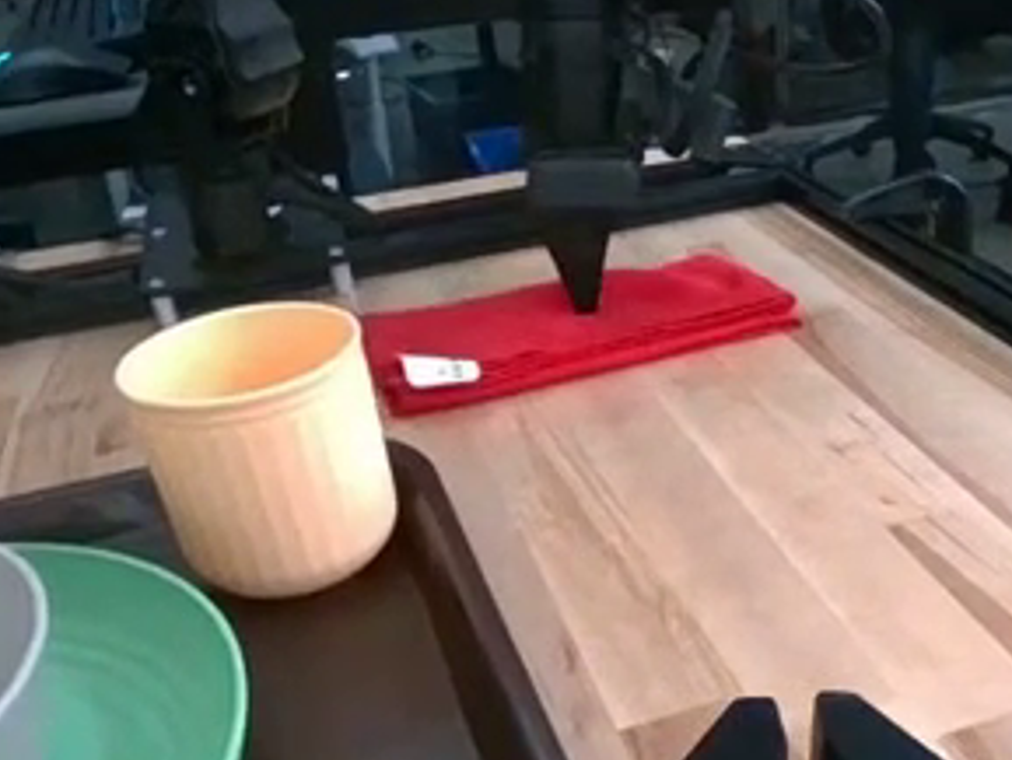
Operator: How long is the tan cup near column 295, row 502, in centimetres? Digits only.
Robot: 11.3
Operator: How wide must the gripper open to fit around the tan cup near column 295, row 502, in centimetres? Digits only.
Robot: 7.9
Operator: Report the depth value at the tan cup near column 295, row 502. Use centimetres. Digits only.
Robot: 40.2
